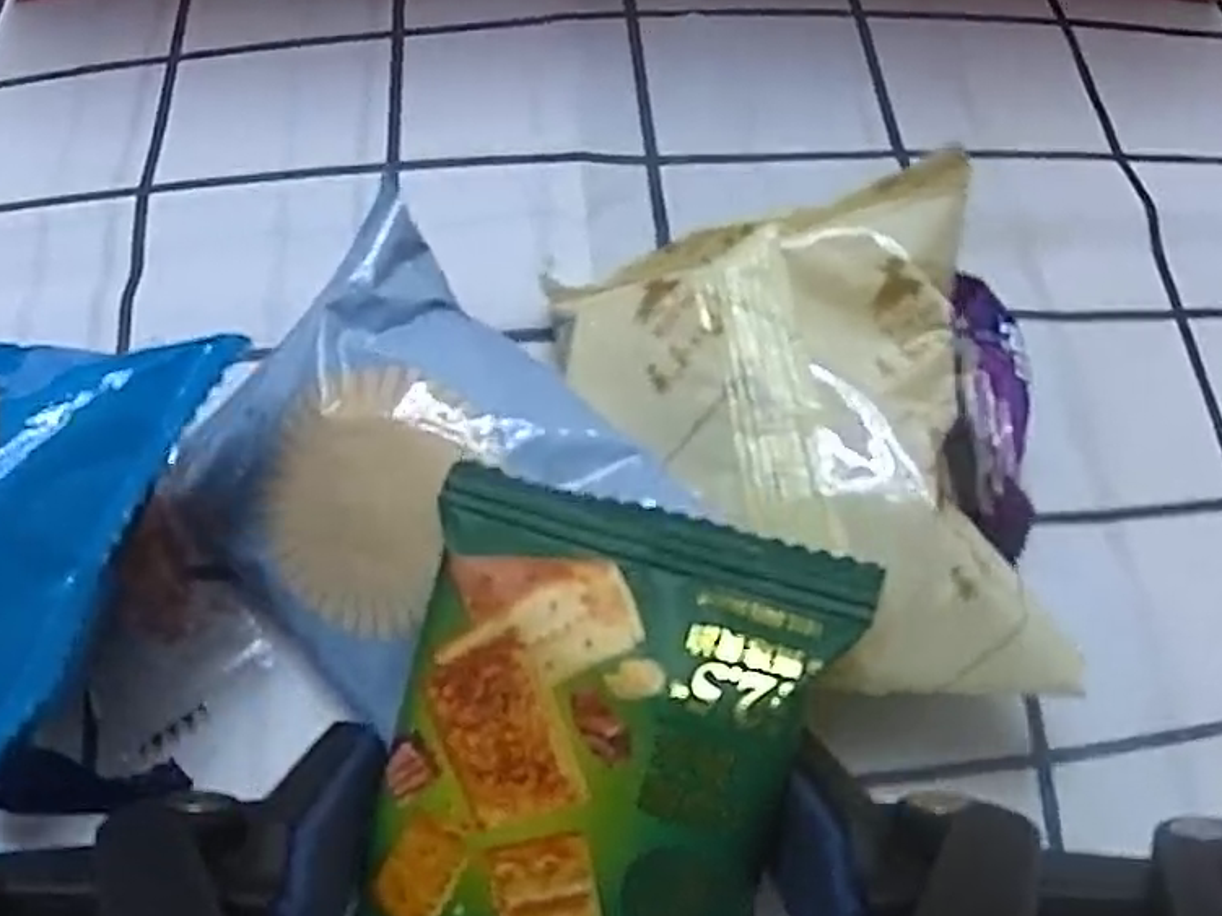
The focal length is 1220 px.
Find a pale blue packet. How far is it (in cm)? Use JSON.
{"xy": [313, 479], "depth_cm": 16.0}
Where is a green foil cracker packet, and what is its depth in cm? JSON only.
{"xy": [611, 684], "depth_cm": 12.4}
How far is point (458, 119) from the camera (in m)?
0.221
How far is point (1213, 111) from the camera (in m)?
0.226
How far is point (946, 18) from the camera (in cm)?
23.5
